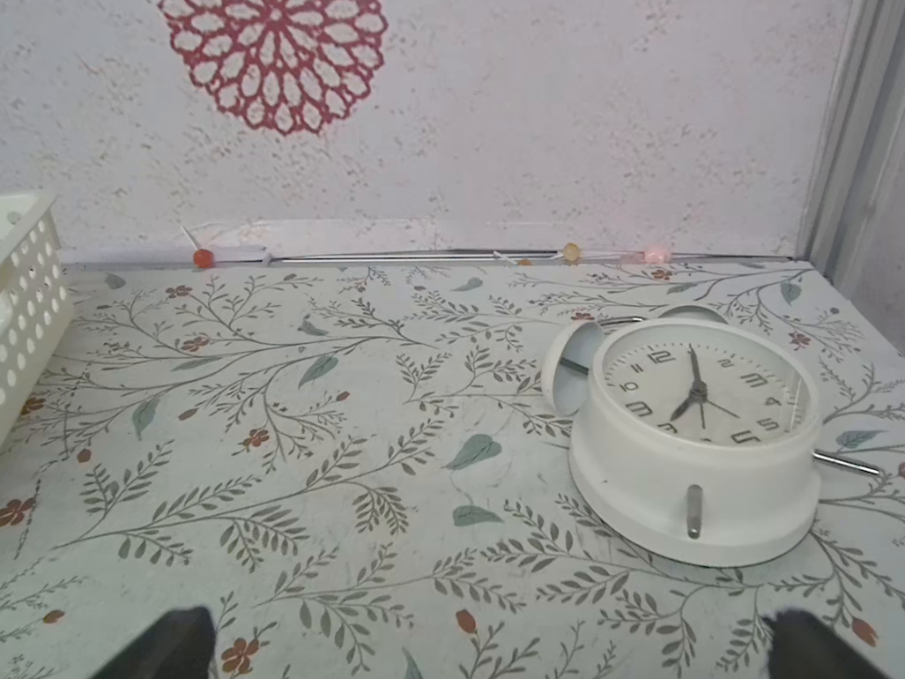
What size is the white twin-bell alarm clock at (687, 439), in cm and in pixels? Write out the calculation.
Physical span ~ 12.1 cm
Edges: (669, 310), (705, 564)
Apparent span = sqrt((705 - 669)**2 + (564 - 310)**2) = 257 px
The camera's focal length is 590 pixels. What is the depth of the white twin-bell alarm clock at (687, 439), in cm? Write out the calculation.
Depth = focal length * physical span / apparent span = 590 * 12.1 / 257 = 27.8 cm
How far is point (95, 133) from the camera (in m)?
0.482
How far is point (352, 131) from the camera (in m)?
0.493
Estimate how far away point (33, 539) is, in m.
0.264
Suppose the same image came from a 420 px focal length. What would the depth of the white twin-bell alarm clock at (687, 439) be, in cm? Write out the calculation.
Depth = focal length * physical span / apparent span = 420 * 12.1 / 257 = 19.8 cm
